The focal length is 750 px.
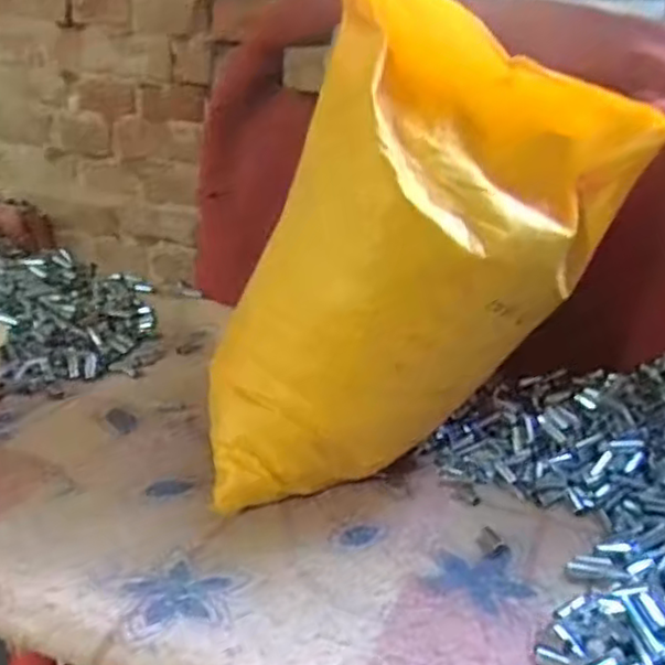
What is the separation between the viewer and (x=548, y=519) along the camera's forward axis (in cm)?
79.0

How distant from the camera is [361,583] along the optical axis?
68.6cm

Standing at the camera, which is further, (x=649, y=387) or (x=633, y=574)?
(x=649, y=387)

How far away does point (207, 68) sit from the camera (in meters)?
1.088

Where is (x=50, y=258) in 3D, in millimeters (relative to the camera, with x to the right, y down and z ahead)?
(-457, -120, 1221)

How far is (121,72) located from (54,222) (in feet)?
0.975

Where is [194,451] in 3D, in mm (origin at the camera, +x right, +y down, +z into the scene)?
(-156, 135, 856)

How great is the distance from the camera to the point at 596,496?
2.625 feet

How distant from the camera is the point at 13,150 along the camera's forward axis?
1254 mm

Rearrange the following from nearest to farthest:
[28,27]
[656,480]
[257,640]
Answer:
[257,640] → [656,480] → [28,27]

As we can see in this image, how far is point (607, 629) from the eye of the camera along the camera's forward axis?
0.603 meters

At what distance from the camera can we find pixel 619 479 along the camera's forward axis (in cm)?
80.4

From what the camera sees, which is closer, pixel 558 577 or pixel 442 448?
pixel 558 577

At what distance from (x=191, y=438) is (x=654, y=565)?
0.504 metres

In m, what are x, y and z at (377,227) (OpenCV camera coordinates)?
(0.042, -0.098, 0.700)

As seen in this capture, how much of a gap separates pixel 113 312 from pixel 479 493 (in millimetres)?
635

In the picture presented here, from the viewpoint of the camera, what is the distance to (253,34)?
98.2 centimetres

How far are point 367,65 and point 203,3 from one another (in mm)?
442

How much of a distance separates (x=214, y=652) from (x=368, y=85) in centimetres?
52.0

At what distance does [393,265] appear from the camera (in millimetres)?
699

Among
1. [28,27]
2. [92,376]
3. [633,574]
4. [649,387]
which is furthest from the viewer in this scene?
[28,27]

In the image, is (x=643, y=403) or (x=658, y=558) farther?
(x=643, y=403)

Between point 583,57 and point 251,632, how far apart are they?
3.003 ft
